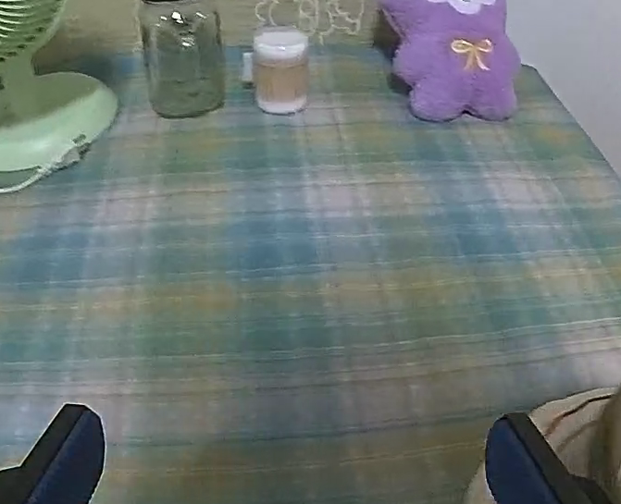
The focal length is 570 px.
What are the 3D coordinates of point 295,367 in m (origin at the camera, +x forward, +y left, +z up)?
(0.351, 0.009, -0.072)

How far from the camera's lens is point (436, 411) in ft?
1.083

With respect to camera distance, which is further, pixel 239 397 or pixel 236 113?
pixel 236 113

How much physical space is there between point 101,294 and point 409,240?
234 mm

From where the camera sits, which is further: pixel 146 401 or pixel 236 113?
pixel 236 113

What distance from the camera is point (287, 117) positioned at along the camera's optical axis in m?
0.556

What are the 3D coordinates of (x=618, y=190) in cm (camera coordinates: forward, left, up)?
(49.4, -30.0, 6.0)

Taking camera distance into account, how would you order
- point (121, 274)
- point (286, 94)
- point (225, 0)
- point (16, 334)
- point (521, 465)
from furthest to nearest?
point (225, 0)
point (286, 94)
point (121, 274)
point (16, 334)
point (521, 465)

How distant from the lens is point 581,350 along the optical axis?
0.362m

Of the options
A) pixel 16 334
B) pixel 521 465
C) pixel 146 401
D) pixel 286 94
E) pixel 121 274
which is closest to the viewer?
pixel 521 465

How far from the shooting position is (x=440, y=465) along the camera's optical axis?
30.4cm

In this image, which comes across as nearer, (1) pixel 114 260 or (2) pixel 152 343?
(2) pixel 152 343

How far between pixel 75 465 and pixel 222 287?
30.1 centimetres

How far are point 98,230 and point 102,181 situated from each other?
65 mm

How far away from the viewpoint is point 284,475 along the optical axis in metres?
0.299

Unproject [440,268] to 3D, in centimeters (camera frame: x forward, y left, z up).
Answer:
(41.5, -9.7, -1.2)

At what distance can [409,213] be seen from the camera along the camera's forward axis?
457mm

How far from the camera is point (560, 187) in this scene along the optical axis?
491mm

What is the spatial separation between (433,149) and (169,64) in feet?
0.855

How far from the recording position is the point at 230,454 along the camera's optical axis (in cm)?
30.8

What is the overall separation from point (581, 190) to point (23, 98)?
55.3 centimetres

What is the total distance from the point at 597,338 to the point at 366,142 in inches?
10.80

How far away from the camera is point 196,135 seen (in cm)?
53.0
